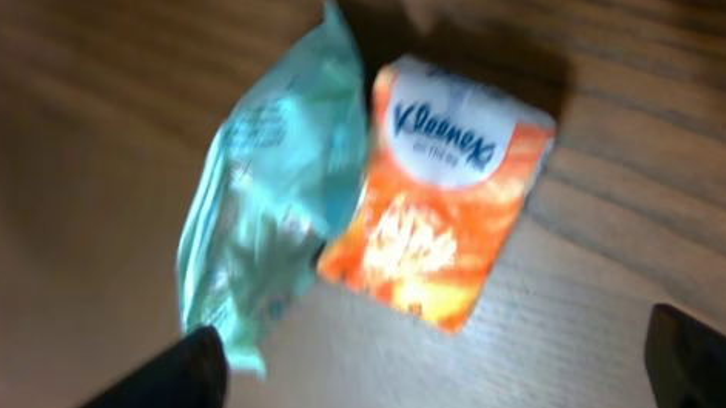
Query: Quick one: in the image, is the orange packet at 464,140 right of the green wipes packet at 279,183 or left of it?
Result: right
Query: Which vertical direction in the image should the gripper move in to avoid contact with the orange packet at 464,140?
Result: down
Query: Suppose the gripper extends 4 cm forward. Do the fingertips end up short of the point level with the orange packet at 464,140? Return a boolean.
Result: True
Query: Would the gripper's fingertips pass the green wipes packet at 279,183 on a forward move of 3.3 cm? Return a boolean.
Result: False
